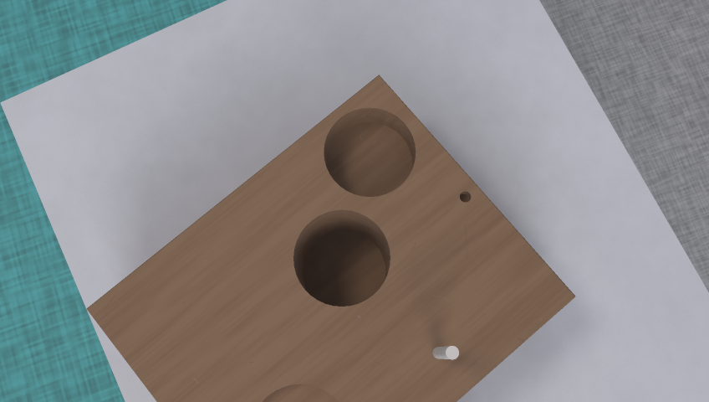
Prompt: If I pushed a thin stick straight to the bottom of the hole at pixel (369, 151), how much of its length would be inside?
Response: ~2.4 centimetres

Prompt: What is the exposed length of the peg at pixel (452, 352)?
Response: ~5.3 centimetres

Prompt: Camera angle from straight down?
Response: ~11°

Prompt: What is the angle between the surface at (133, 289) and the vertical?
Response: ~90°

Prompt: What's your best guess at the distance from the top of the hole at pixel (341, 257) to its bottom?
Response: ~6.2 centimetres

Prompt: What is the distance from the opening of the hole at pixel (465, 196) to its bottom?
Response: ~0.7 centimetres

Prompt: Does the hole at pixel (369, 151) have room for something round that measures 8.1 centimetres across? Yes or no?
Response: no

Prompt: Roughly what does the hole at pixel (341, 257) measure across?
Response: ~4.6 centimetres

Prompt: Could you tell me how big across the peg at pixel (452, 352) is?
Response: ~0.5 centimetres

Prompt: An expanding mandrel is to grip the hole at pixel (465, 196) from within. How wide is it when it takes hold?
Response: ~0.5 centimetres

